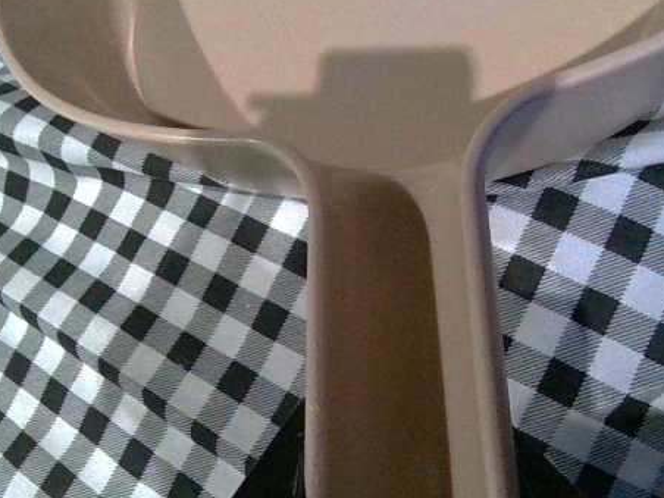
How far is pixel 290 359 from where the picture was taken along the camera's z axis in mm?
171

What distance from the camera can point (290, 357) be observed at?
0.171 meters

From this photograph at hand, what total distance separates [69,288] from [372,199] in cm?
13.8

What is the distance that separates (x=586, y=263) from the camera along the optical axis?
15.2 cm

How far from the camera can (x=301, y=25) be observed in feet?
0.622

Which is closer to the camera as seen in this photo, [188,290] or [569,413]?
[569,413]

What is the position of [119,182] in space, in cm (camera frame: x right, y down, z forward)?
(-7.5, -2.3, 21.1)

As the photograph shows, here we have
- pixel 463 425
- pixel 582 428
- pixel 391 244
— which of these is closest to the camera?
pixel 463 425

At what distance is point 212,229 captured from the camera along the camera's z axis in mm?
192

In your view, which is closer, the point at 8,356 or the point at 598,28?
the point at 598,28

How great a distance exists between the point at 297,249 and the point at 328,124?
0.038m

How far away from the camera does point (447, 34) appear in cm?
17.3

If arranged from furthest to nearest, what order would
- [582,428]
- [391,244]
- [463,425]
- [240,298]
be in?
1. [240,298]
2. [582,428]
3. [391,244]
4. [463,425]

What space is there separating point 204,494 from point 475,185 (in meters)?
0.129

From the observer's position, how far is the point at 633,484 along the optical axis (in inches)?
5.54

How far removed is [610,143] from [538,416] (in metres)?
0.076

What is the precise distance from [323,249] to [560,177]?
9.5 cm

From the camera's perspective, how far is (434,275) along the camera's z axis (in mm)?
99

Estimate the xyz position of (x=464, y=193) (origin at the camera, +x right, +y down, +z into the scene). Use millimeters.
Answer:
(20, -8, 87)

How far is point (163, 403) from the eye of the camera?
7.02 inches

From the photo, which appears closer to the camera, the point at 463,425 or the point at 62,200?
the point at 463,425

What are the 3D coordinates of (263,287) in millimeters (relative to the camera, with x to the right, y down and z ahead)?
(-21, 12, 180)

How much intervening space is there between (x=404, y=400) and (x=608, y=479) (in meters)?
0.083
